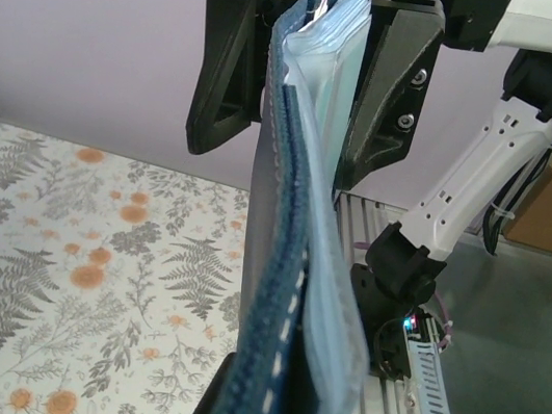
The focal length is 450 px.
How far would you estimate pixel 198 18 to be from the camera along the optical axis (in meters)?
0.739

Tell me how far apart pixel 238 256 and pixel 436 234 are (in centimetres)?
28.8

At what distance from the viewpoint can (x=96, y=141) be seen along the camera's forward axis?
87.6cm

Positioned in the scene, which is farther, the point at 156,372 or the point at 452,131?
the point at 452,131

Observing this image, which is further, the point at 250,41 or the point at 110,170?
the point at 110,170

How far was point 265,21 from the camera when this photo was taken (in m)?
0.213

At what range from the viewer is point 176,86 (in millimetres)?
801

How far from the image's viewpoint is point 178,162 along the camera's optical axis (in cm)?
89.0

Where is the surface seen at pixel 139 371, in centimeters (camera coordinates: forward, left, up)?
(48.6, 15.1, -18.2)

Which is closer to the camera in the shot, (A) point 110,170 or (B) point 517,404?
(B) point 517,404

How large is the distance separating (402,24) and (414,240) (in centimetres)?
39.8

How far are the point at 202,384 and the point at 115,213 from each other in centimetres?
31.0

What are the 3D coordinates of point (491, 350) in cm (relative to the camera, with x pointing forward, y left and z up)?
(66.0, -31.2, -20.8)

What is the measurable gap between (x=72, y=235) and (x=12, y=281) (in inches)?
4.19

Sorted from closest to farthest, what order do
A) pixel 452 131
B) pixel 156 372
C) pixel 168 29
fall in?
pixel 156 372 → pixel 168 29 → pixel 452 131

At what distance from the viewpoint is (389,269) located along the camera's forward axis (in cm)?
56.1

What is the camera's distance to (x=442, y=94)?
78.0 cm

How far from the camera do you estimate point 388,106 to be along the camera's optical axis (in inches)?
6.81

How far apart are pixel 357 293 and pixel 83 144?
23.88 inches

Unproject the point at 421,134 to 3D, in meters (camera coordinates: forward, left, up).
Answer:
(0.824, -0.261, 0.130)

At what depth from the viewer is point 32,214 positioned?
0.629 m

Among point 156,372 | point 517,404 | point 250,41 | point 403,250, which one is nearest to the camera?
point 250,41

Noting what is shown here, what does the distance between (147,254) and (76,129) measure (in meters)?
0.381
